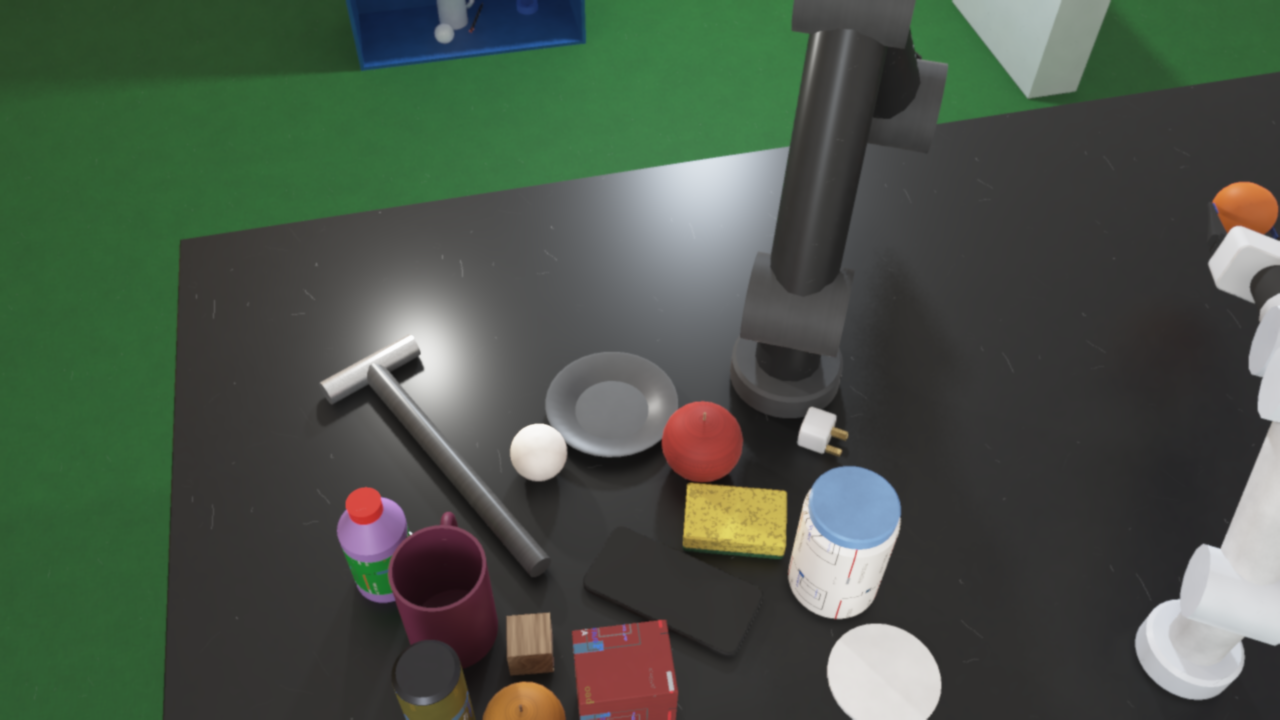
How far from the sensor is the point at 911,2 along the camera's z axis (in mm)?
891

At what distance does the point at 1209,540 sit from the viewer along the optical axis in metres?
1.068

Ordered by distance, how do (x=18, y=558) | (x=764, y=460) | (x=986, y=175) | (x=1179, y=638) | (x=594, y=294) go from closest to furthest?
1. (x=1179, y=638)
2. (x=764, y=460)
3. (x=594, y=294)
4. (x=986, y=175)
5. (x=18, y=558)

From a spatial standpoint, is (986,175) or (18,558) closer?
(986,175)

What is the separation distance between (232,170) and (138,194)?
19.7 cm

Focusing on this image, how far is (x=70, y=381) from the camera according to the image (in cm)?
197.6

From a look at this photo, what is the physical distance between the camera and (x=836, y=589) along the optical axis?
0.963 m

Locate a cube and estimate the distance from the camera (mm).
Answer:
[529,644], 948 mm

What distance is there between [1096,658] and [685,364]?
50.2cm

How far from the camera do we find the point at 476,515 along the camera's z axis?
1077 mm

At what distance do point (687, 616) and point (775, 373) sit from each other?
0.927ft

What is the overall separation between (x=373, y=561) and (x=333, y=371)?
1.005ft

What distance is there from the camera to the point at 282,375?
1190 mm

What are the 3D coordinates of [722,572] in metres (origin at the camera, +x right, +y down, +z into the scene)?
(0.078, 0.202, 1.030)

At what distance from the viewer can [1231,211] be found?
1192mm

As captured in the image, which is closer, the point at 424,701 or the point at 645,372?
the point at 424,701

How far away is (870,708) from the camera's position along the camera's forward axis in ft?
3.118

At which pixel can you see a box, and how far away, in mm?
[625, 672], 848 mm

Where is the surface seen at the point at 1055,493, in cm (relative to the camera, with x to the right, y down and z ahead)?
(42.2, 13.6, 110.1)
